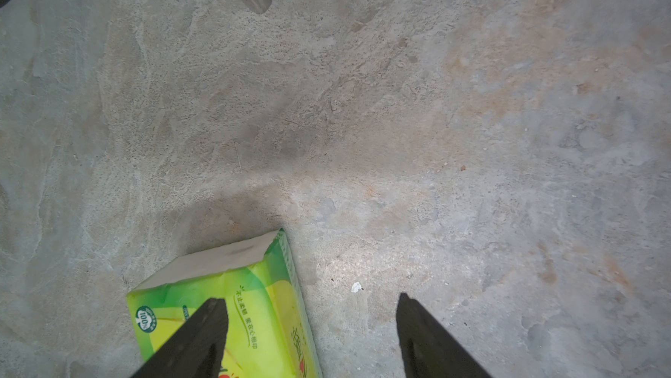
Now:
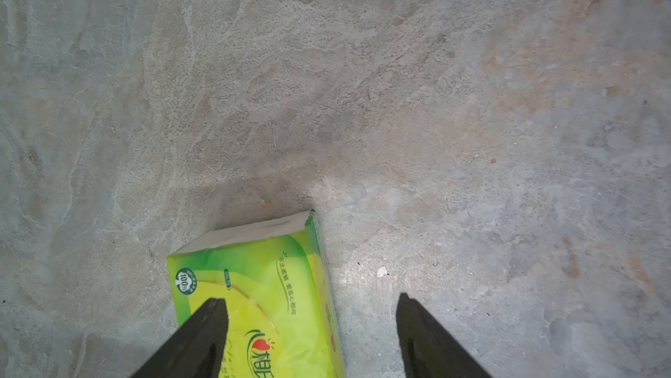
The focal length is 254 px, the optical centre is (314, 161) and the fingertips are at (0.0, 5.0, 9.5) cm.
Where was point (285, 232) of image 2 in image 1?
[243, 263]
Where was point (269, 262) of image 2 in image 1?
[226, 297]
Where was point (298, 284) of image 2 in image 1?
[258, 317]
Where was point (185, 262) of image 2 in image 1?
[144, 299]
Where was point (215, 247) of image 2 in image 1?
[174, 282]
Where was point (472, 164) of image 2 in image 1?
[442, 173]
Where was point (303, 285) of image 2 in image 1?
[263, 318]
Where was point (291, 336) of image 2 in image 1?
[254, 370]
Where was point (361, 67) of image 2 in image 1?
[321, 78]
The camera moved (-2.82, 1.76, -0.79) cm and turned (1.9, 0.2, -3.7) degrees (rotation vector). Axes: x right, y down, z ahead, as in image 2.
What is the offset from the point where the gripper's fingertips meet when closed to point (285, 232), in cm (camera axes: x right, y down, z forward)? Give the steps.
Same point in image 1: (243, 263)
Lens distortion: small
Corrected for the turn = (243, 263) rotated by (-1.9, -0.2, 3.7) degrees = (234, 268)
Shift in x = 234 - 285 = -51 px
Pixels from centre = 234 - 314 = -80 px
Depth = (focal length × move right - pixels from centre × move ahead) / shift = (254 × (-2.82) - (-80) × (-0.79)) / (-51) = (-716.28 - 63.2) / (-51) = -779.48 / (-51) = 15.3 cm
Right of the camera ≈ -1.7 cm
Down from the camera ≈ 4.0 cm
Offset = (right, down, depth) - fingertips = (-1.7, 4.0, 15.3) - (0.0, 5.0, 9.5) = (-1.7, -1.0, 5.8) cm
Would closing now pinch that exact spot? no
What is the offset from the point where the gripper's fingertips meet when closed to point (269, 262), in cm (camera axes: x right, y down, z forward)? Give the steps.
Same point in image 1: (226, 297)
Lens distortion: small
Corrected for the turn = (226, 297) rotated by (-1.9, -0.2, 3.7) degrees = (214, 302)
Shift in x = 214 - 269 = -55 px
Pixels from centre = 214 - 314 = -100 px
Depth = (focal length × move right - pixels from centre × move ahead) / shift = (254 × (-2.82) - (-100) × (-0.79)) / (-55) = (-716.28 - 79) / (-55) = -795.28 / (-55) = 14.5 cm
Right of the camera ≈ -2.5 cm
Down from the camera ≈ 5.4 cm
Offset = (right, down, depth) - fingertips = (-2.5, 5.4, 14.5) - (0.0, 5.0, 9.5) = (-2.5, 0.4, 5.0) cm
Would closing now pinch that exact spot? no
